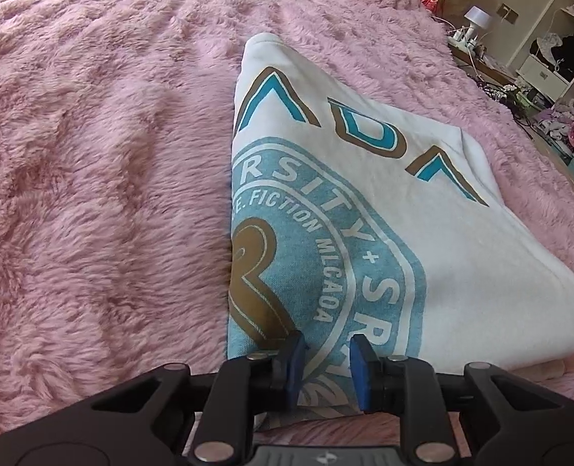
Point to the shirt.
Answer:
(450, 229)

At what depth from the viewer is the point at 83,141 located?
218mm

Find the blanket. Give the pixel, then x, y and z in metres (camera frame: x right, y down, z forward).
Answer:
(70,168), at (-0.132, -0.040, 0.200)

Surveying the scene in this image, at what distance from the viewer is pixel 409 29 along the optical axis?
107.9 cm

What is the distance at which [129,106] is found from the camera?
255 millimetres

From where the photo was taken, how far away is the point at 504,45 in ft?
6.918

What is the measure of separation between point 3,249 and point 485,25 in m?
1.650

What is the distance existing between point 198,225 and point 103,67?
0.699 ft

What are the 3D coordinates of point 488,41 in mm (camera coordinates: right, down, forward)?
(1346, -1356, 2078)

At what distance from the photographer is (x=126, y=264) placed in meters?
0.172

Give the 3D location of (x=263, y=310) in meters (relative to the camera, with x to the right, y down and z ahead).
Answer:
(-0.010, 0.032, 0.152)

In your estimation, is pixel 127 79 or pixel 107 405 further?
pixel 127 79

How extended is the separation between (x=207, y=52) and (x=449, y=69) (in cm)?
69.7

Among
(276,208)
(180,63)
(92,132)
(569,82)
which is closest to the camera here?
(276,208)

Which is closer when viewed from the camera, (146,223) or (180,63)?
(146,223)

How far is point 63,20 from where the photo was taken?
35.0 centimetres

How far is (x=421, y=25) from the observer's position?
117.8 centimetres

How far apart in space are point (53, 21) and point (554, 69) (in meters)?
2.762

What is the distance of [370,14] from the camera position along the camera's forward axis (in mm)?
1074
